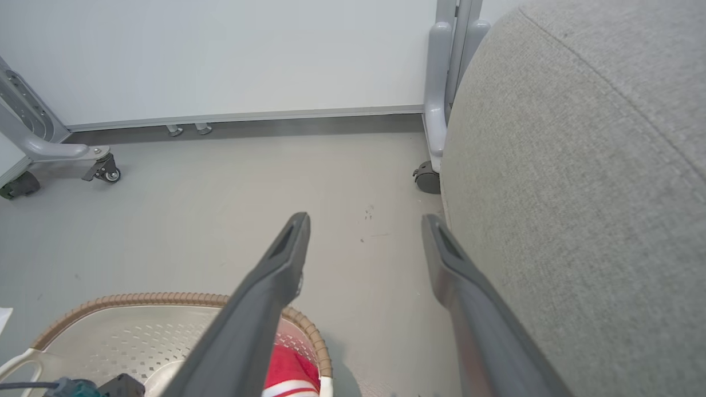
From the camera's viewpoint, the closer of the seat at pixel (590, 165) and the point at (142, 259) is the seat at pixel (590, 165).
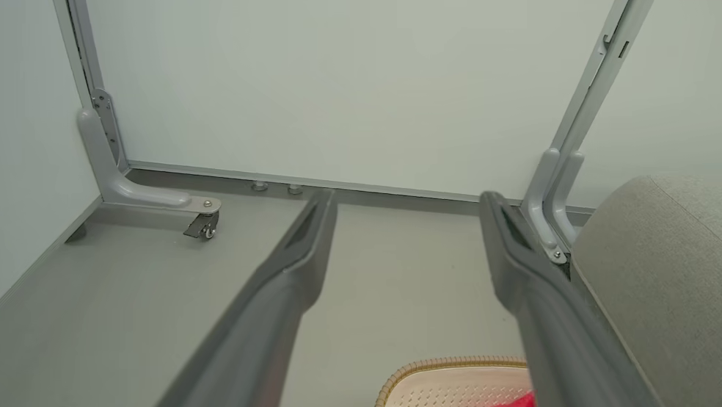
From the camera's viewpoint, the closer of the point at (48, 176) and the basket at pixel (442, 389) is the basket at pixel (442, 389).
